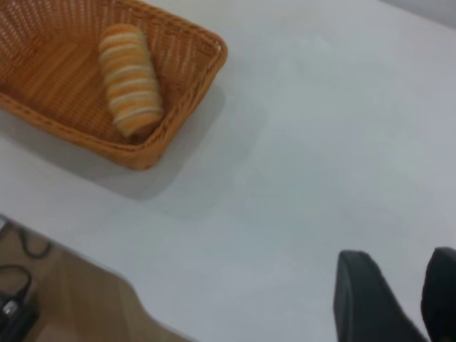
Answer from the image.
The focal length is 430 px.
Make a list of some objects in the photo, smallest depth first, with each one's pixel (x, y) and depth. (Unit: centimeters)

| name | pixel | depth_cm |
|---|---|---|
| bread loaf | [135, 100] | 50.3 |
| brown wicker basket | [50, 78] | 56.7 |

